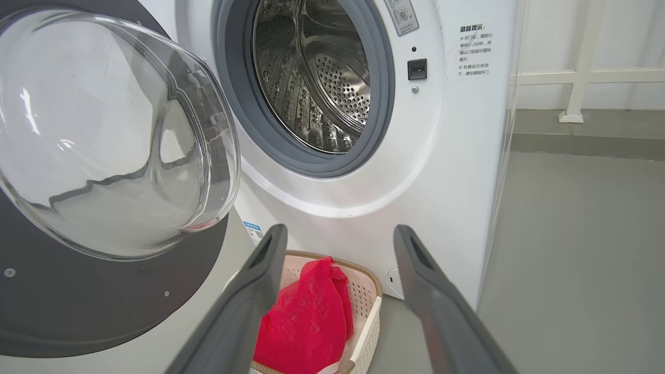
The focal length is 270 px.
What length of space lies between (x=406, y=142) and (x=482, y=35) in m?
0.151

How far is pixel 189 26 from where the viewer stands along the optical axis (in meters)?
0.450

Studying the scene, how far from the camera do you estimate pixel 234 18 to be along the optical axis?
1.412ft

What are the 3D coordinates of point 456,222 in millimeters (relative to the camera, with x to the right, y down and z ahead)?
(173, 49, 374)

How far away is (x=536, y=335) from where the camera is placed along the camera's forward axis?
0.455 meters

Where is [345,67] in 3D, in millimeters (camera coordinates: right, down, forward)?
(34, -298, 673)

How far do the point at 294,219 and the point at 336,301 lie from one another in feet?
0.660

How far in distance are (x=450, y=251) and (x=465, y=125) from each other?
0.200 meters

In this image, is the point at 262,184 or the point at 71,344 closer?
the point at 71,344

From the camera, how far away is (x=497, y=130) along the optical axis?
0.287m

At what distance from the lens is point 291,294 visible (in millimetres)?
453

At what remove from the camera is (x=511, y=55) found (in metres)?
0.249

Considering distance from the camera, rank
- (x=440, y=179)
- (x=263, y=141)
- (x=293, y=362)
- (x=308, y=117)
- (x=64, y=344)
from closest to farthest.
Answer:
(x=64, y=344) → (x=440, y=179) → (x=293, y=362) → (x=263, y=141) → (x=308, y=117)

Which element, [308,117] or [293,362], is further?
[308,117]

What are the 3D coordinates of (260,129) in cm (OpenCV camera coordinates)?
(-14.2, -11.3, 53.1)

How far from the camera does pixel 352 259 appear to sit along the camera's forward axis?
1.804ft

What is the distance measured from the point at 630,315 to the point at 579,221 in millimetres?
261

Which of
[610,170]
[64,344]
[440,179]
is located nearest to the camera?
[64,344]

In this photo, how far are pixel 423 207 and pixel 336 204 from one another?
0.565 feet

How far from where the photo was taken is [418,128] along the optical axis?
349 millimetres

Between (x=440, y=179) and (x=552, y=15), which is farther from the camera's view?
(x=552, y=15)

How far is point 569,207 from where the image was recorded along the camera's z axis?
692mm

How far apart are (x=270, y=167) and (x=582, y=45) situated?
3.373 ft
